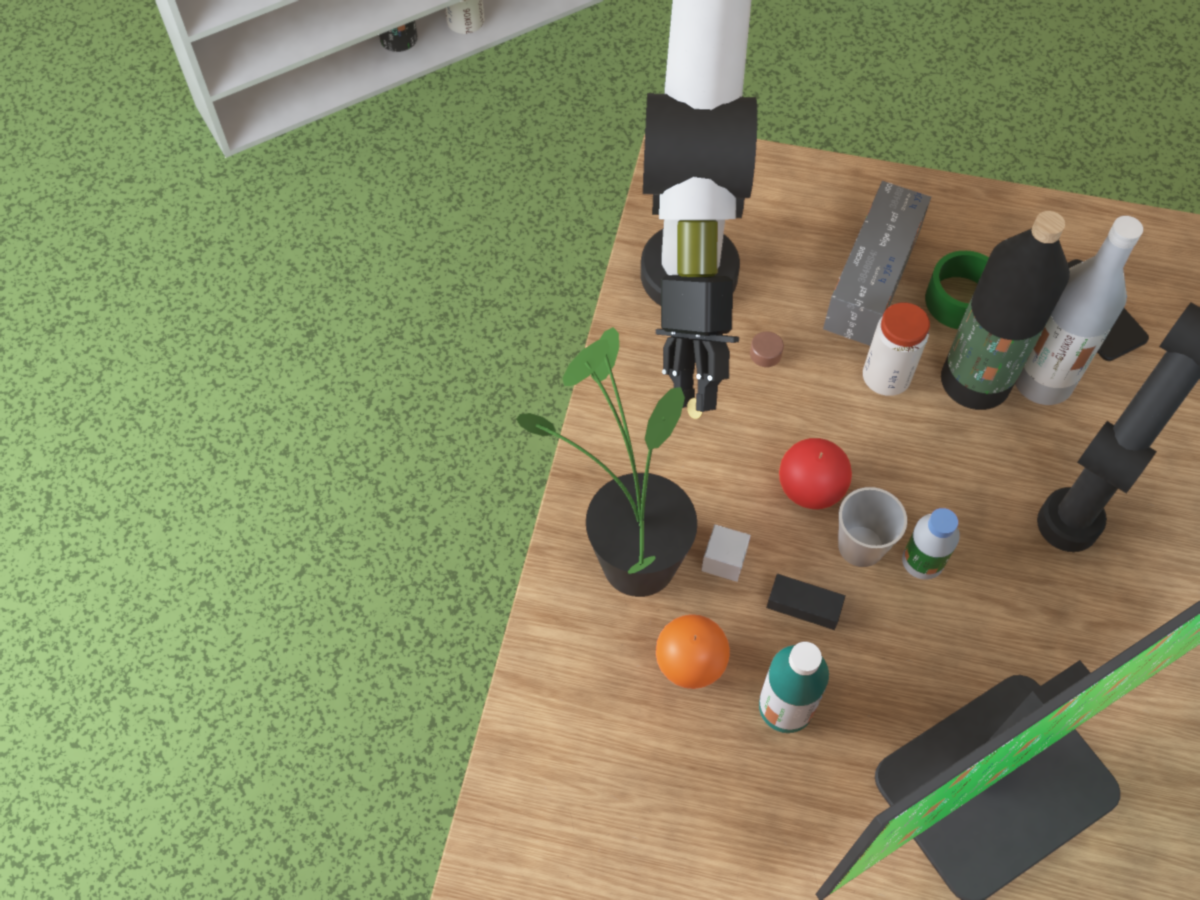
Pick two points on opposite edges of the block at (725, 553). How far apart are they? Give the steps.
Physical span: about 5.4 cm
Edge pixels: (719, 575), (732, 530)
Apparent span = sqrt((732 - 719)^2 + (575 - 530)^2) = 47 px
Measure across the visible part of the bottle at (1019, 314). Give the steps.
Physical span: about 8.6 cm
Edge pixels: (975, 291), (1044, 327)
Apparent span = sqrt((1044 - 975)^2 + (327 - 291)^2) = 78 px
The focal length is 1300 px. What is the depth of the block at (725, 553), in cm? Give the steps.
Distance = focal length * physical span / apparent span = 1300 * 5.4 / 47 = 149.4 cm
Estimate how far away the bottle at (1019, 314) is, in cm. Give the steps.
Distance = focal length * physical span / apparent span = 1300 * 8.6 / 78 = 143.3 cm
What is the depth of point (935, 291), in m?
1.65
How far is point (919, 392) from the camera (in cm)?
162.5
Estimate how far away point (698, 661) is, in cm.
138.5
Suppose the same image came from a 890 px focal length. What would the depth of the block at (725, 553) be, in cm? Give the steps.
Distance = focal length * physical span / apparent span = 890 * 5.4 / 47 = 102.3 cm
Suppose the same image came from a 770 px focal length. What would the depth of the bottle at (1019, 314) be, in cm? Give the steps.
Distance = focal length * physical span / apparent span = 770 * 8.6 / 78 = 84.9 cm
